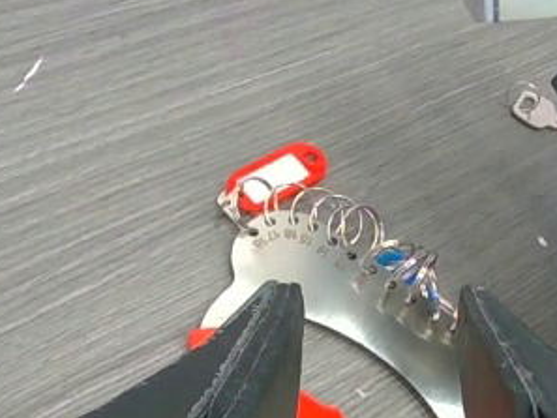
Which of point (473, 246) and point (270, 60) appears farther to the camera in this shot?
point (270, 60)

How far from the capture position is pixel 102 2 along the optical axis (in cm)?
37.6

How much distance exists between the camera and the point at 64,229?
299 millimetres

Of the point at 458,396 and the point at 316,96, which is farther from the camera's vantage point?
the point at 316,96

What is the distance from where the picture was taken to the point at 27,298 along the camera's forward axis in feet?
0.920

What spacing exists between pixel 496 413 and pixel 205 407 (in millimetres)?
38

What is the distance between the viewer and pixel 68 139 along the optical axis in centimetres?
32.5

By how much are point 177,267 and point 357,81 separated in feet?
0.445

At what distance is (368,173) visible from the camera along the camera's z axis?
331mm

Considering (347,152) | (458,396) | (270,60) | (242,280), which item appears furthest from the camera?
(270,60)

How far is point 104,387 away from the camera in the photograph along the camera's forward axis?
264mm

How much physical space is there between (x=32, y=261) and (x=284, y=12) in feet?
0.599

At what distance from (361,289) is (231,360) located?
195 millimetres

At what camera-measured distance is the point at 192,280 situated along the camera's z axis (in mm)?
291

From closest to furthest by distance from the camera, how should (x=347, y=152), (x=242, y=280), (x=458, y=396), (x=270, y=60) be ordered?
(x=458, y=396) < (x=242, y=280) < (x=347, y=152) < (x=270, y=60)

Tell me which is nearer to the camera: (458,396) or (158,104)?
(458,396)

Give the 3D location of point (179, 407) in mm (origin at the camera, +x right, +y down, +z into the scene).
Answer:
(-11, 23, 89)

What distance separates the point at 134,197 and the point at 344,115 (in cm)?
10.5

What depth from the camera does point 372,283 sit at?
29.7cm

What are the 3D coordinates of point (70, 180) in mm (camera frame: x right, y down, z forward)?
(-82, -11, 313)

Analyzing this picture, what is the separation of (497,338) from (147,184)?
22.7 cm

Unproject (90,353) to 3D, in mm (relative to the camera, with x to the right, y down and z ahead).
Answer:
(-65, 51, 270)

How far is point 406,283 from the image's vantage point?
0.299 metres
